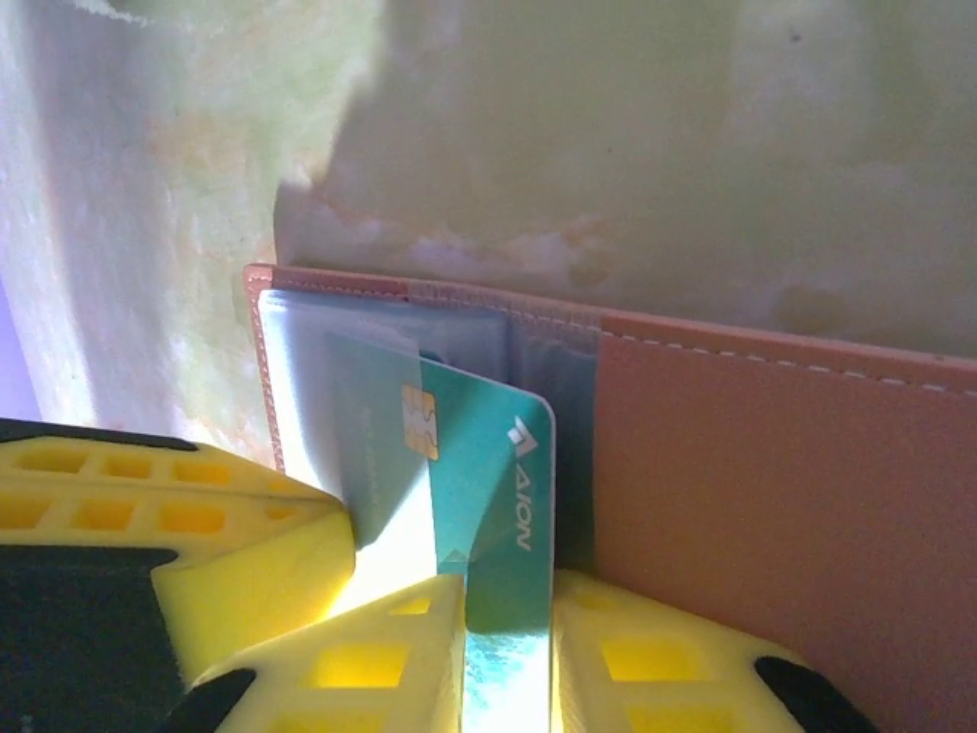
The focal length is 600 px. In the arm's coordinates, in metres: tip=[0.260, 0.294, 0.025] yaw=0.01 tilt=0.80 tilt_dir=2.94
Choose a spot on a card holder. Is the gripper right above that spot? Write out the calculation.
Card holder: at (782, 481)
Spot straight below the gripper: (504, 600)
Offset right in the image ~ 0.035 m
Offset up in the image ~ 0.029 m
Image right, in the arm's axes = (cos(yaw), sin(yaw)) = (cos(0.01), sin(0.01)) = (1.000, 0.010)
Image up, in the arm's axes = (-sin(yaw), cos(yaw)) = (-0.010, 1.000)
Move = offset right * image right + offset up * image up = 0.035 * (1.000, 0.010) + 0.029 * (-0.010, 1.000) = (0.035, 0.029) m
New position = tip + move = (0.260, 0.294) + (0.035, 0.029) = (0.295, 0.323) m
Distance to move = sqrt(0.035**2 + 0.029**2) = 0.045 m
Lined up (within 0.02 m)? 0.045 >= 0.02, so no
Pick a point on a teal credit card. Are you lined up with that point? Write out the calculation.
Teal credit card: at (438, 428)
Spot straight below the gripper: (504, 600)
Offset right in the image ~ -0.008 m
Offset up in the image ~ 0.028 m
Image right, in the arm's axes = (cos(yaw), sin(yaw)) = (cos(0.01), sin(0.01)) = (1.000, 0.010)
Image up, in the arm's axes = (-sin(yaw), cos(yaw)) = (-0.010, 1.000)
Move = offset right * image right + offset up * image up = -0.008 * (1.000, 0.010) + 0.028 * (-0.010, 1.000) = (-0.008, 0.028) m
New position = tip + move = (0.260, 0.294) + (-0.008, 0.028) = (0.252, 0.322) m
Distance to move = sqrt((-0.008)**2 + 0.028**2) = 0.029 m
Lined up (within 0.02 m)? 0.029 >= 0.02, so no
